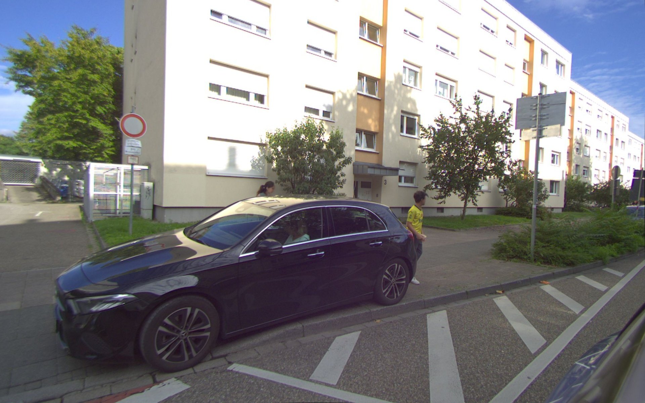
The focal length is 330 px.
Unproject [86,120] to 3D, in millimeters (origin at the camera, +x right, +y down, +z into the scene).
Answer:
(-15280, -4924, 22012)

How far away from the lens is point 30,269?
211 inches

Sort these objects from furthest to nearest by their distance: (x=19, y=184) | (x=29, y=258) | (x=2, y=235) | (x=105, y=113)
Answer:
(x=19, y=184), (x=105, y=113), (x=2, y=235), (x=29, y=258)

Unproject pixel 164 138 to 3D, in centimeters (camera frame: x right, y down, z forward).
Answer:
(-527, -195, 1140)

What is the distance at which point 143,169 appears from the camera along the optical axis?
47.5ft

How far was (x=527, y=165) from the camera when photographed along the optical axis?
2881cm

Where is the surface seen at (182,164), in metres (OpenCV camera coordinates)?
(-4.77, -1.11, 11.75)

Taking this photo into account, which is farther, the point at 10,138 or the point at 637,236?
the point at 10,138

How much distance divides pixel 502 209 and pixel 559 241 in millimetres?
17623

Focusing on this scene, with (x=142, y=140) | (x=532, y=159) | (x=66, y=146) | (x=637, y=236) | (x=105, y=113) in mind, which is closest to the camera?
(x=637, y=236)

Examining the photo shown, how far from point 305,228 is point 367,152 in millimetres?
13985

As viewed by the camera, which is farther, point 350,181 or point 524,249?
point 350,181

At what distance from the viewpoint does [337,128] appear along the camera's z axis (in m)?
13.2

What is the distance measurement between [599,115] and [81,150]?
60.7m

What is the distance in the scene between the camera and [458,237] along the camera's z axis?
38.4ft

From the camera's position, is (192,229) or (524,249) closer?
(192,229)

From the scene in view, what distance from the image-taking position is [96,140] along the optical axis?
69.7 ft

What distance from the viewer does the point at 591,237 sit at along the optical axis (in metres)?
9.60

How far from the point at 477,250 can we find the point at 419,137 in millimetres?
11439

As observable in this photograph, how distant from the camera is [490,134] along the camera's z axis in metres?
15.0

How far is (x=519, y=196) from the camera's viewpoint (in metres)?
24.0

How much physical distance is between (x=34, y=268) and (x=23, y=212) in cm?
1554

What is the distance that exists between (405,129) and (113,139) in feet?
62.5
